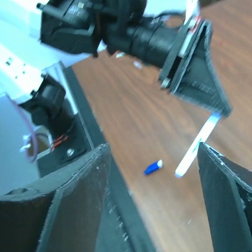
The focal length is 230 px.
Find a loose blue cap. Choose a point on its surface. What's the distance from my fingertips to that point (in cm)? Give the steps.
Where the fingertips would meet: at (153, 148), depth ≈ 14.9 cm
Loose blue cap: at (153, 167), depth ≈ 45.3 cm
Forward = object depth - fingertip depth = 45.3 - 14.9 = 30.4 cm
Right of the fingertips ≈ -0.2 cm
Down from the fingertips ≈ 7.4 cm
Distance = √(forward² + right² + down²) = √(30.4² + (-0.2)² + 7.4²) = 31.3 cm
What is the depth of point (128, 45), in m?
0.31
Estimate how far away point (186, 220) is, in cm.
39.5
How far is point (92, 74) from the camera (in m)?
0.69
